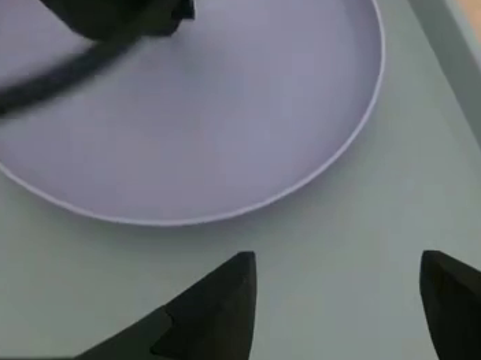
> My hand camera: how far up or down to the plate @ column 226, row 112 from my aim, in meters?
0.003m up
> My hand camera: how far up or down to the tray @ column 22, row 278 from my aim, in meters?
0.071m down
> Determine the left-right offset of the tray @ column 22, row 278 from the fingertips. Measure in meters.
0.156m left
> How far does the TCP still need to travel forward to reach the level of the plate, in meters?
0.188m
> Which way is the plate from the fingertips, left or right, and how far, in meters?
0.054m left
> how far is the tray @ column 22, row 278 in front of gripper along the direction its pointing
Measure in meters.
0.108m
